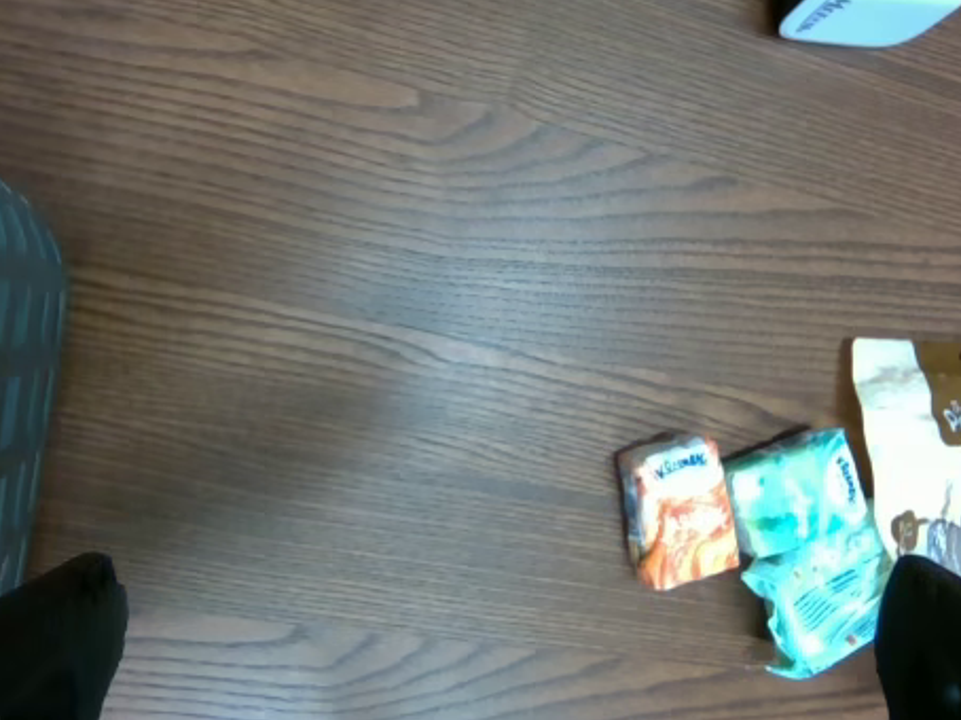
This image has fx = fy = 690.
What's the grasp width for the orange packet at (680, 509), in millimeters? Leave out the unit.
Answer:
57
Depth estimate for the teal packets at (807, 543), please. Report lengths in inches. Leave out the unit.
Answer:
15.0
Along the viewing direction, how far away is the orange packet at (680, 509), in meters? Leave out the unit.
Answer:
0.363
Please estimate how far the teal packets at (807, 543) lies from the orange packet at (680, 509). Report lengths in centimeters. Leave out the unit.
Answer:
8.2
